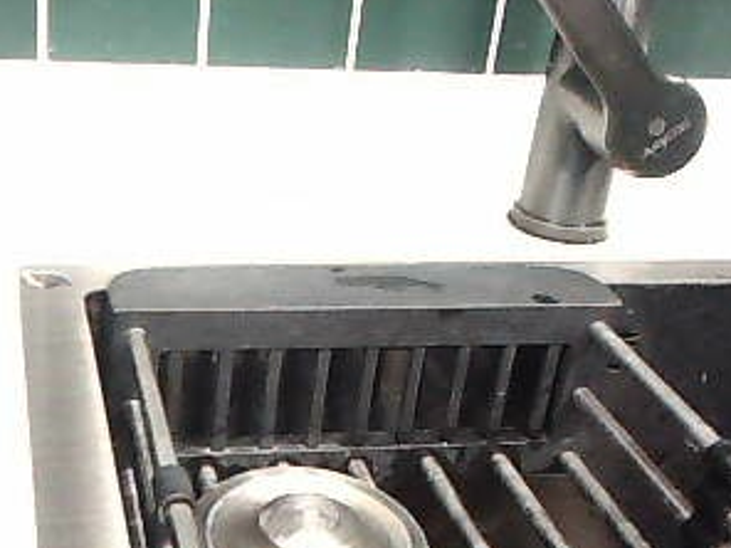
Measure the spot at pixel <38, 176> to the spot at pixel <406, 245>, straight line.
[a] 0.182 m [b] 0.091 m [c] 0.364 m [d] 0.726 m
a
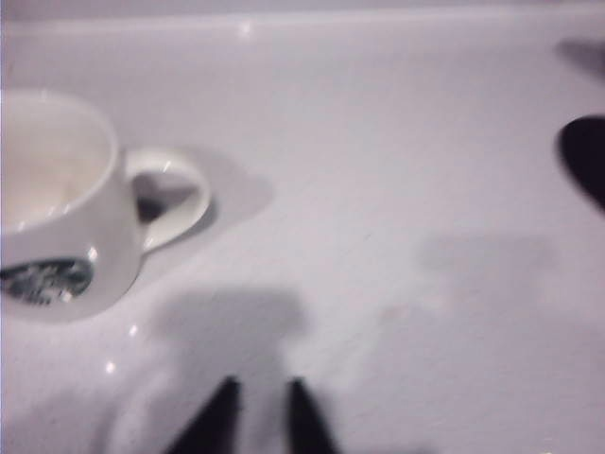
Measure the spot at pixel <130, 209> to the spot at pixel <285, 63>, straight line.
[a] 0.254 m [b] 0.463 m [c] 1.534 m [d] 0.842 m
a
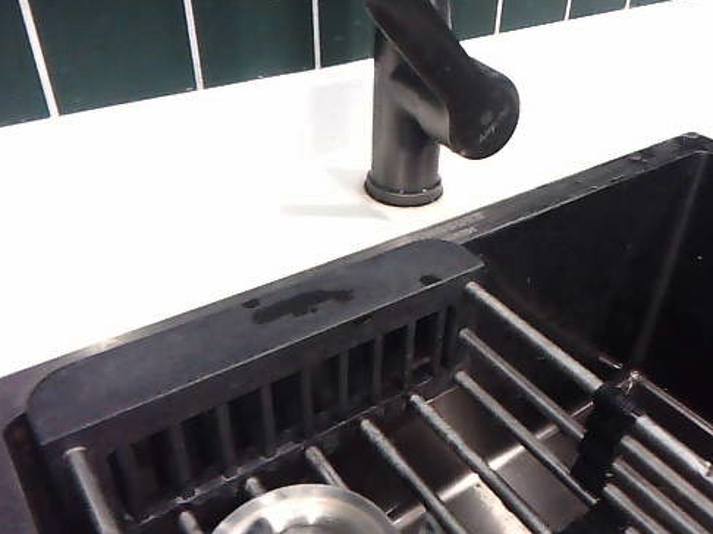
Measure the spot at pixel <663, 211> to the spot at pixel <273, 96>, straight line.
[a] 0.617 m [b] 0.129 m [c] 0.282 m [d] 1.349 m
c
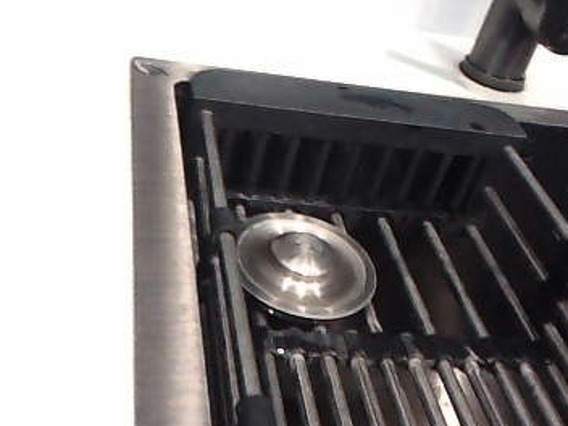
Measure the spot at pixel <421, 242> to the spot at pixel <239, 28>, straight line.
[a] 0.098 m [b] 0.277 m [c] 0.196 m [d] 0.138 m
c
